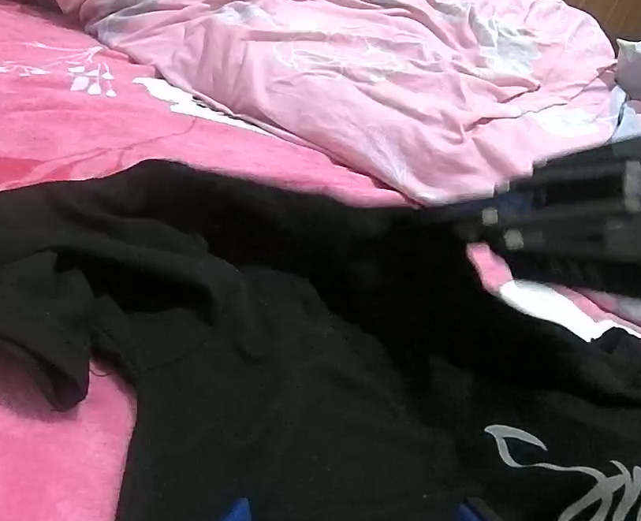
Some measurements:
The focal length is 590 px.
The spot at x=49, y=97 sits 39.1 centimeters from the camera.
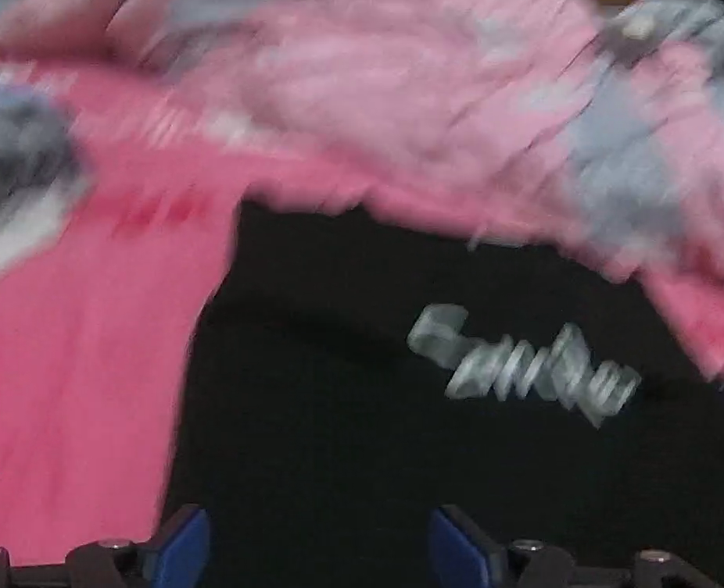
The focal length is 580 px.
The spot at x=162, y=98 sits 77.2 centimeters from the camera.
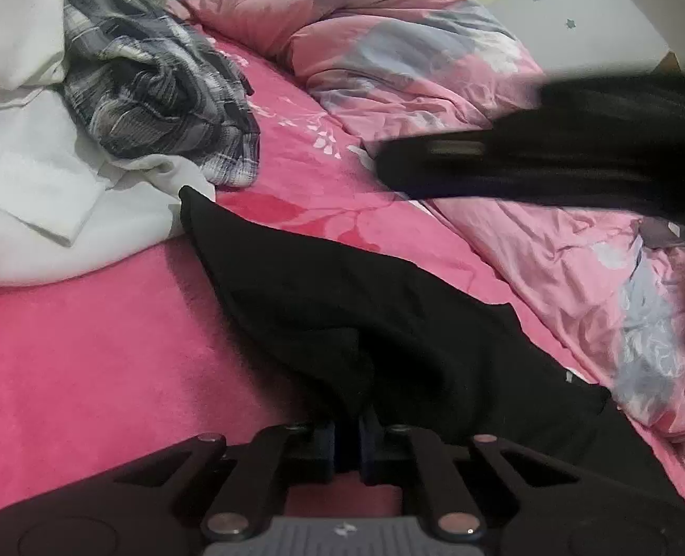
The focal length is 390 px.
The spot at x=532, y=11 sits 175.3 centimeters from the camera.
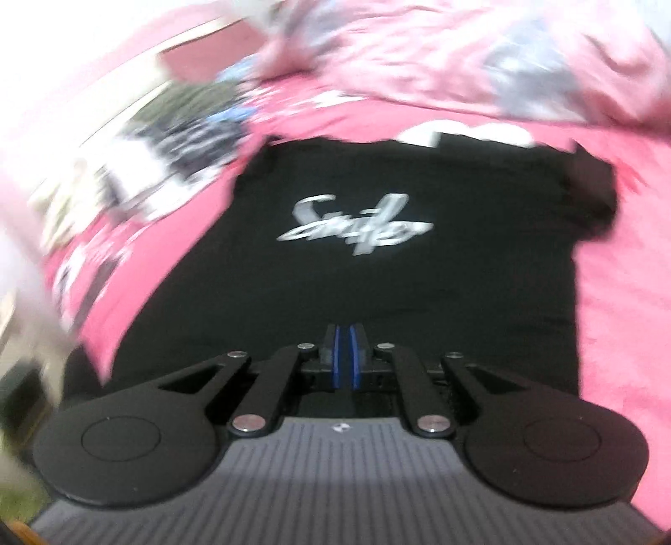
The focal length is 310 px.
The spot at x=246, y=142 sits 65.0 centimeters from the camera.
